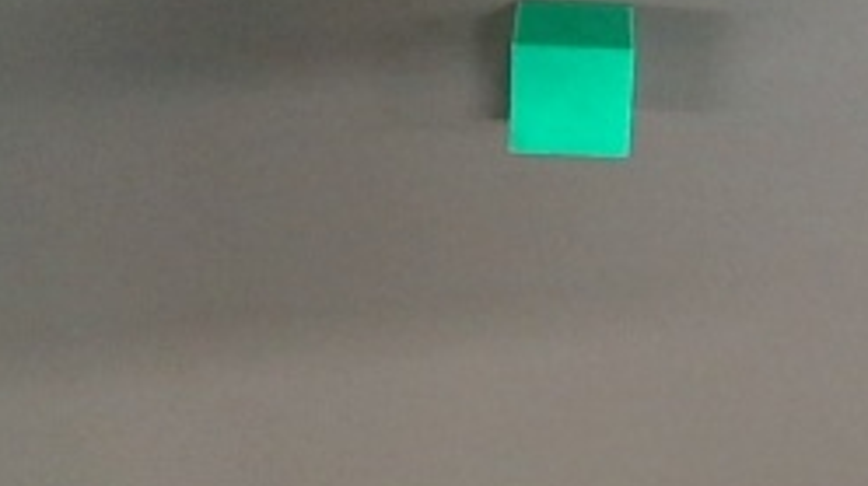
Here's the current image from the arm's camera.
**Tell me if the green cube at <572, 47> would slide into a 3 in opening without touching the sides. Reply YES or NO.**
YES.

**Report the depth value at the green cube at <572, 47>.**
38.5 cm.

